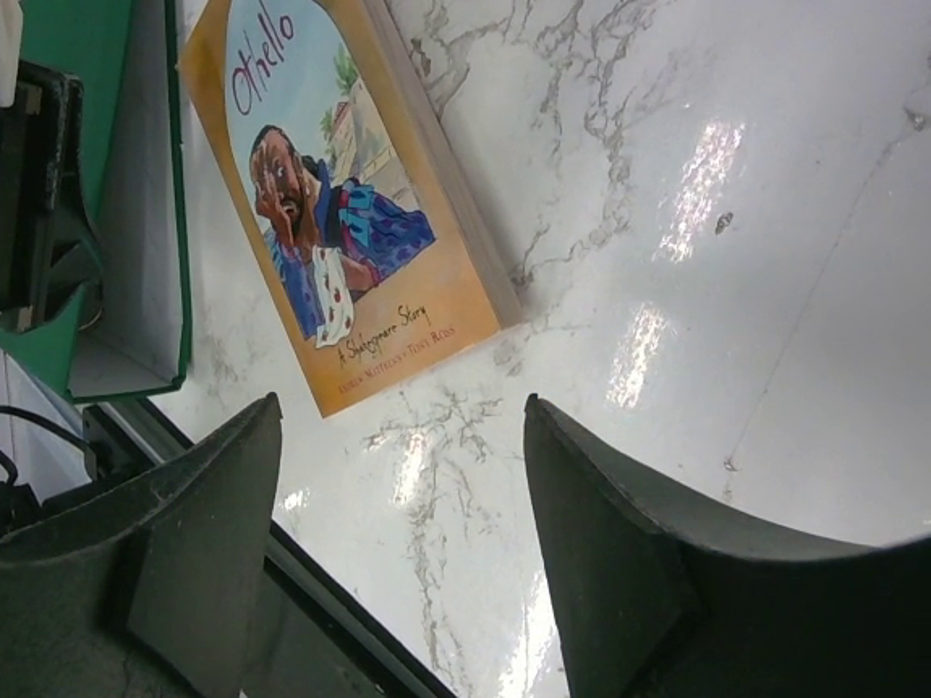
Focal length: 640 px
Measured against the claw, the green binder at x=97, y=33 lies left.
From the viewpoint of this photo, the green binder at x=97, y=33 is 32.0cm away.
